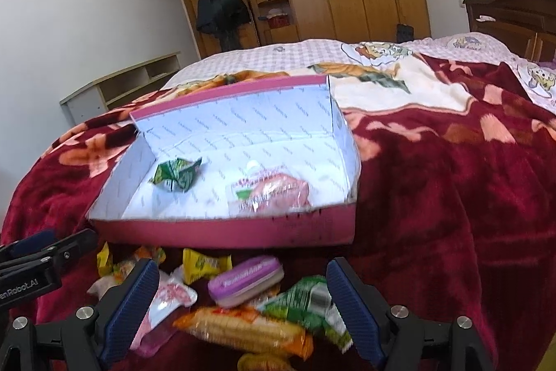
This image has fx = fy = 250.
**Which way would a fan aimed from the pink drink pouch at the green snack packet located at (178, 171) push the air, left or right as seen by the camera?**
left

**If you packed items into a bag while scanning the picture left to right, would the pink drink pouch go in after the green snack packet located at (178, 171)?**
yes

**Viewed upside down, would the orange cracker pack look lower in the photo than the pink drink pouch?**
no

**With one ping from a sonar on the camera, would it pick up the echo off the orange cracker pack before the one off the pink drink pouch?**
yes

**After applying np.flipud to the image, which would appear higher, the pink drink pouch or the orange cracker pack?**
the orange cracker pack

**With focus locked on the pink drink pouch, does the orange cracker pack sit behind the focus or in front of the focus?**
in front of the focus

